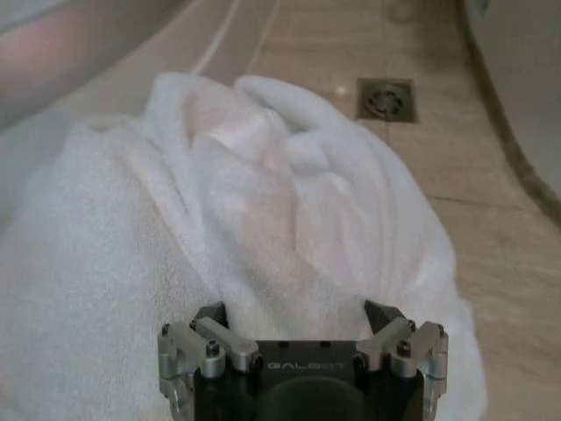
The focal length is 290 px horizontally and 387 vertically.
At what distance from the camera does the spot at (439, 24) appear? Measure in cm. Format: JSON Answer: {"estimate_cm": 60.3}
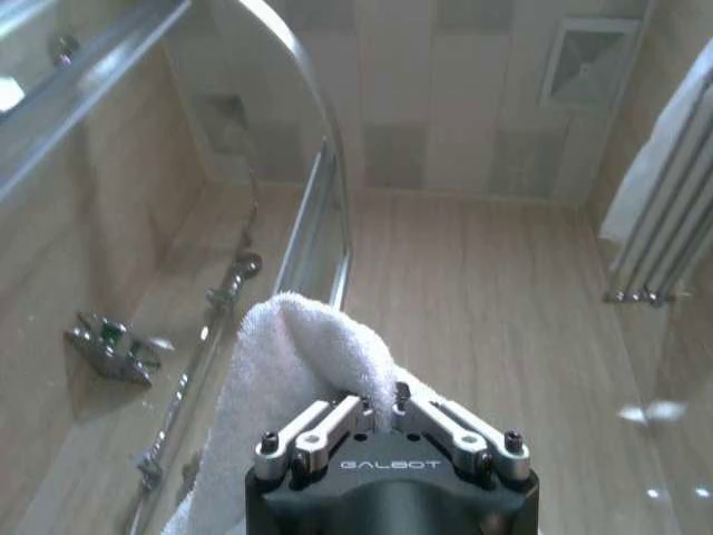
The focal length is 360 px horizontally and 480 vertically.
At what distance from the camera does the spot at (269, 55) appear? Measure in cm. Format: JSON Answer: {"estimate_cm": 150.7}
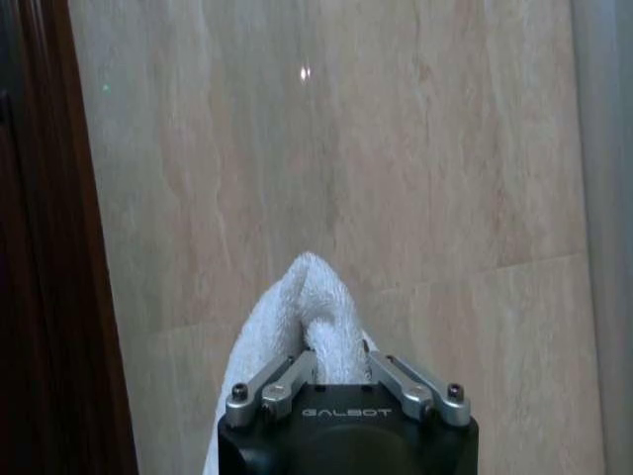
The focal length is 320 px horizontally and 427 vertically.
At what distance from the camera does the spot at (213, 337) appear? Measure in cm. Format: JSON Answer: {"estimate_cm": 35.2}
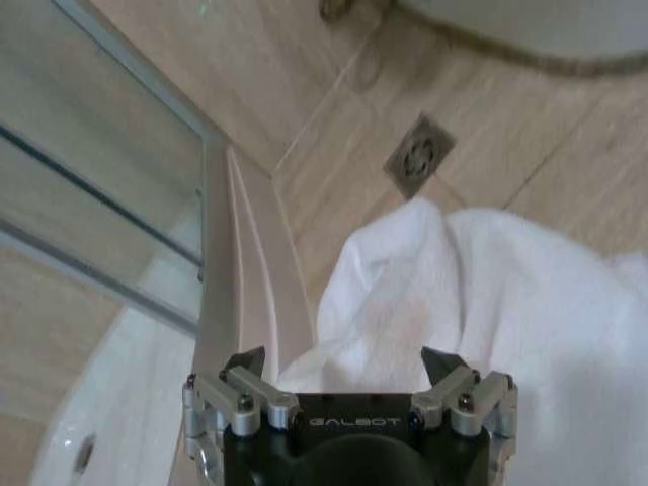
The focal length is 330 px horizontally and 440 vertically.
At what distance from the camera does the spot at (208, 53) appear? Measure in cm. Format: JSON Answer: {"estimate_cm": 69.3}
